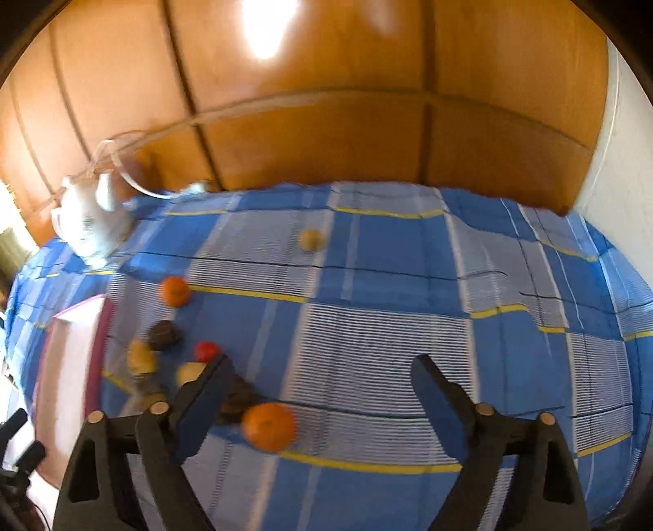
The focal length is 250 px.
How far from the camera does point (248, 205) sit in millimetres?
390

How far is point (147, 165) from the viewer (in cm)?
40.4

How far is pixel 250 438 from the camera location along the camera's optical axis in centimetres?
16.5

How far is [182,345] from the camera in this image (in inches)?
9.81

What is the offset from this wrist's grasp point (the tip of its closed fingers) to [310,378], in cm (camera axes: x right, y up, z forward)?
(-1.1, -4.8, 8.9)

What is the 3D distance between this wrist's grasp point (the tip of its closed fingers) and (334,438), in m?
0.105

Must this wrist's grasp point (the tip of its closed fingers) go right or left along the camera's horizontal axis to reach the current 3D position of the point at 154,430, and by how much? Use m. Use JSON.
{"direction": "left", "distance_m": 0.052}

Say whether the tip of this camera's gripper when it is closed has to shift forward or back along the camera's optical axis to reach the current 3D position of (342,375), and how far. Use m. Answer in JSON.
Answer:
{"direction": "forward", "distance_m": 0.088}

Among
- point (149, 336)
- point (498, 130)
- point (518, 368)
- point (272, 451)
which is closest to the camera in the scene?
point (272, 451)

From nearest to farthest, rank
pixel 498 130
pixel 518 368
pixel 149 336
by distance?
pixel 518 368 → pixel 149 336 → pixel 498 130

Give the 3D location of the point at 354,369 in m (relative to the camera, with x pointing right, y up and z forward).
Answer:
(0.030, -0.077, 0.219)

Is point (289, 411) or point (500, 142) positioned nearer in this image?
point (289, 411)

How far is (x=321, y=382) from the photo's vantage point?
21.5 centimetres

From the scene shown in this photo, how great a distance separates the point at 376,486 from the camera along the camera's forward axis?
150mm

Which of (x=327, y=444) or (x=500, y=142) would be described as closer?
(x=327, y=444)

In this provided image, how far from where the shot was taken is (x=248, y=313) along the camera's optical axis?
26.8 cm

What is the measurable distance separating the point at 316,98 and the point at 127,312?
0.415 m

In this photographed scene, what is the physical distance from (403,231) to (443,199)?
0.361 ft

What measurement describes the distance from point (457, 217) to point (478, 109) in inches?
7.44

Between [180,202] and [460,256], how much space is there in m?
0.506

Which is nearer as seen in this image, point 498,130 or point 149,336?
point 149,336

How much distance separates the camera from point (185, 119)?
12.96 inches

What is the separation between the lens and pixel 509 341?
0.657ft

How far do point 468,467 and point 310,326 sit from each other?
0.695 ft

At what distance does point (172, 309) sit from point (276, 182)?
0.947ft

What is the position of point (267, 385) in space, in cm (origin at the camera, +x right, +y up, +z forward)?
(-5.0, -9.3, 21.7)

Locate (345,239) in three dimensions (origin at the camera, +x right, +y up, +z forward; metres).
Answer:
(0.032, 0.059, 0.317)
